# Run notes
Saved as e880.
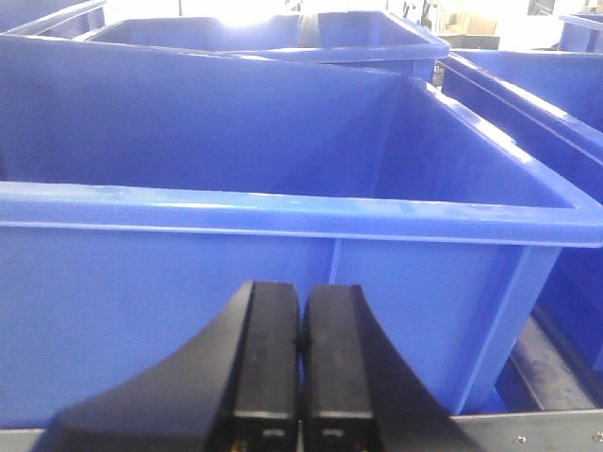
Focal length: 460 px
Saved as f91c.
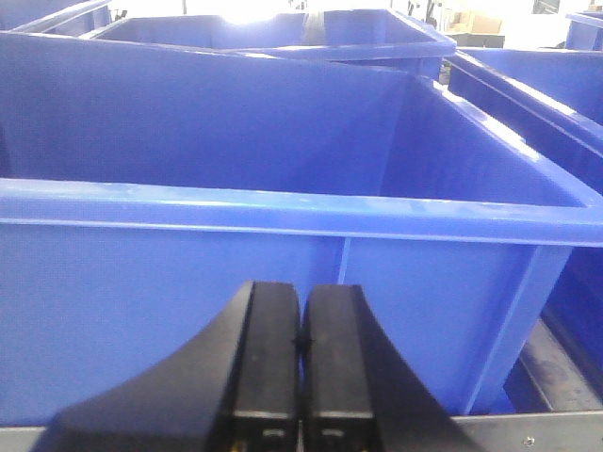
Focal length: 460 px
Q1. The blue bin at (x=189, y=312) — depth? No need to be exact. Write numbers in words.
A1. Twenty-six centimetres.

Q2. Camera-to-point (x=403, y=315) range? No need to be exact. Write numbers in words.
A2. Twenty-seven centimetres.

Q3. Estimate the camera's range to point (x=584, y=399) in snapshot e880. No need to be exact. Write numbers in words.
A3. Thirty-two centimetres.

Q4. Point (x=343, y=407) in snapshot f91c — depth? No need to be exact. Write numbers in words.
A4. Seven centimetres.

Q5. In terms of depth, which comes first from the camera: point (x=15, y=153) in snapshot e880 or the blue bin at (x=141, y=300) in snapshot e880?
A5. The blue bin at (x=141, y=300) in snapshot e880.

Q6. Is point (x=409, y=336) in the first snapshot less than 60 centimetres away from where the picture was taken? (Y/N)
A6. Y.

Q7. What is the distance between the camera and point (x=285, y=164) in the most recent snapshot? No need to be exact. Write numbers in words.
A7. Fifty-five centimetres.

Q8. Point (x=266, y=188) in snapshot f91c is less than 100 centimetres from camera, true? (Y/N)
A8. Y.

